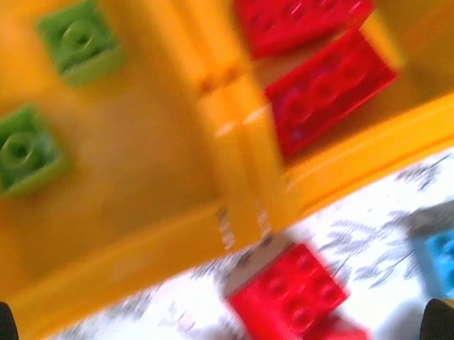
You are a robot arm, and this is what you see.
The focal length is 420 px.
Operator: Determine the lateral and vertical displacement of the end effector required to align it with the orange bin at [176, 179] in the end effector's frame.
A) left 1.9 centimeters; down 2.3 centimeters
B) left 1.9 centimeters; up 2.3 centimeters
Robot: A
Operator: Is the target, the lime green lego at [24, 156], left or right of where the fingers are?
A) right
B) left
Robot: B
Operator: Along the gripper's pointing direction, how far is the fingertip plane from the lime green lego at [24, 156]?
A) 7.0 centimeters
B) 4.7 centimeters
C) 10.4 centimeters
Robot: C
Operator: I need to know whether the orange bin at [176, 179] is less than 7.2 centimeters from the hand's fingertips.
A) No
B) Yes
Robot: A
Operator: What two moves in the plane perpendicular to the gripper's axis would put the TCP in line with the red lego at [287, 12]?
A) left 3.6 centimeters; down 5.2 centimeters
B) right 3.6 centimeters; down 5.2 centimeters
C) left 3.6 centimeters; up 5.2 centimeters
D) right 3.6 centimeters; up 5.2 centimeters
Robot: D
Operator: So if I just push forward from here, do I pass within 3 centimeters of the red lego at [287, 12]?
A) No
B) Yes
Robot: A
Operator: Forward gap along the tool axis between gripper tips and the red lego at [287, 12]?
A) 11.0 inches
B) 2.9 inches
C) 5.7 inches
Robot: C
